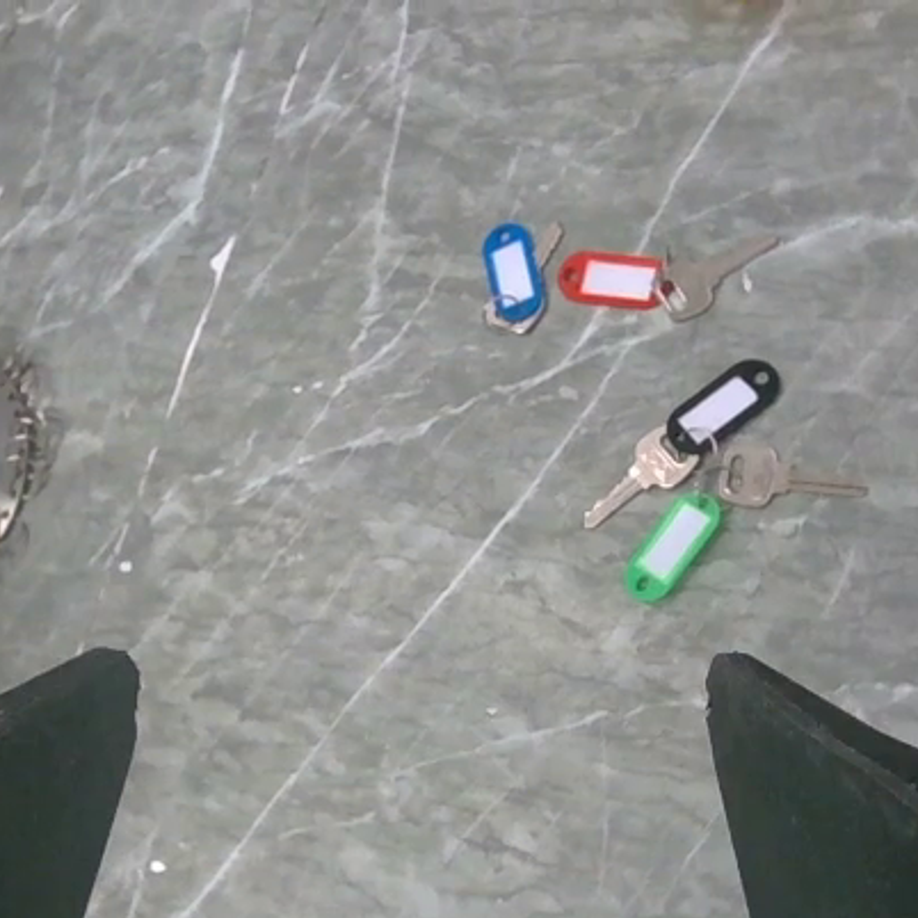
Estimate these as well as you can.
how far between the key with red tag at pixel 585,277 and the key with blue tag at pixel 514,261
Straight line: 3 cm.
